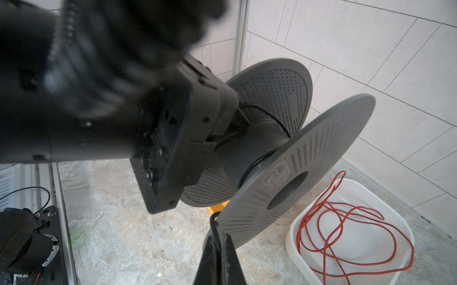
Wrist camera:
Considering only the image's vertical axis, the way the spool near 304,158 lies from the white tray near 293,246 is up.
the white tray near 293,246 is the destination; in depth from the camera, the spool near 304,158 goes farther
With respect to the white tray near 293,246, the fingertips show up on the left side of the frame.
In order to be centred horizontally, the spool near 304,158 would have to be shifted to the left.
